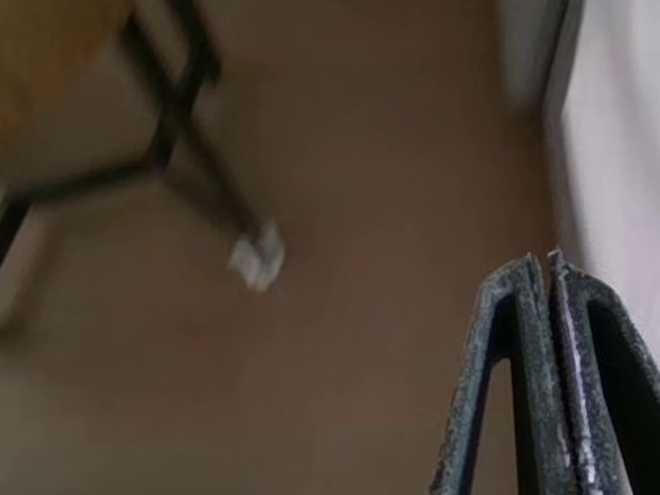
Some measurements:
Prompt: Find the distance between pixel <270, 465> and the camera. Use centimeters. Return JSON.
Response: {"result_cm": 75.1}

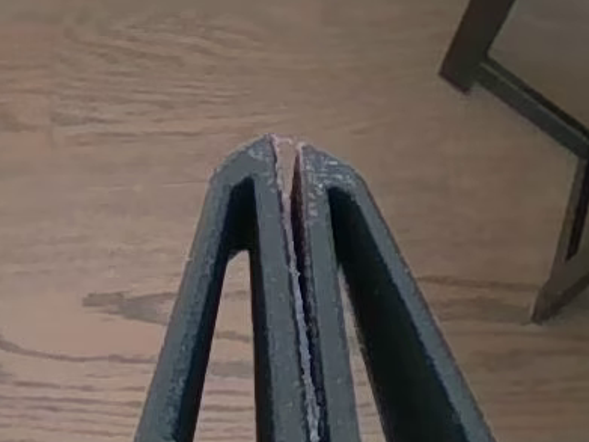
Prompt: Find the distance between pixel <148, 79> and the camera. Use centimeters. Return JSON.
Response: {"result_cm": 86.7}

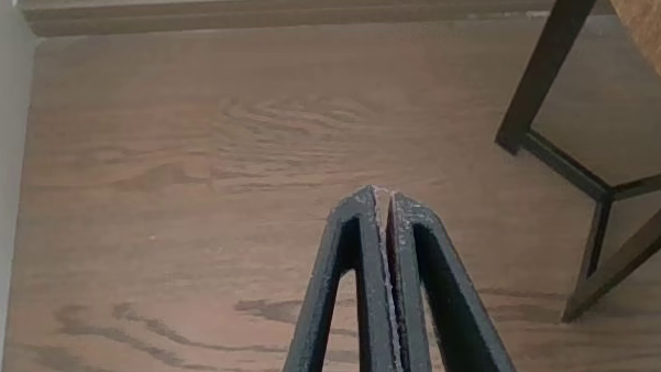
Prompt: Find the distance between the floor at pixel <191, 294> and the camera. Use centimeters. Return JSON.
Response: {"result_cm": 80.8}

